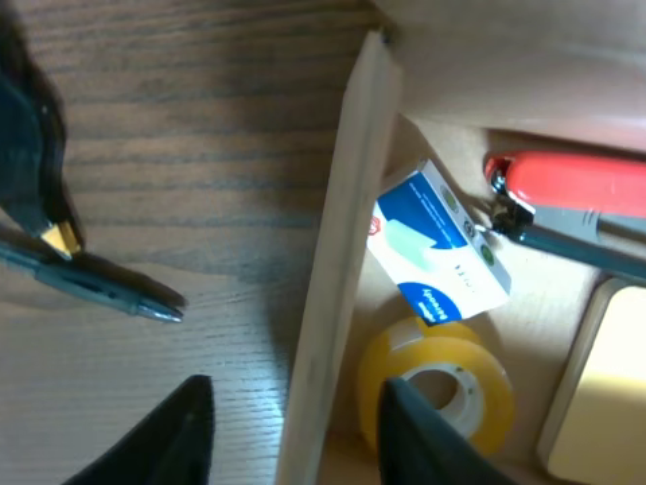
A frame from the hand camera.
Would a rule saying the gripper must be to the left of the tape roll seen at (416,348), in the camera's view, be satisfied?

yes

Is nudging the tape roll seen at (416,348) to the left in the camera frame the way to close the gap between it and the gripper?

yes

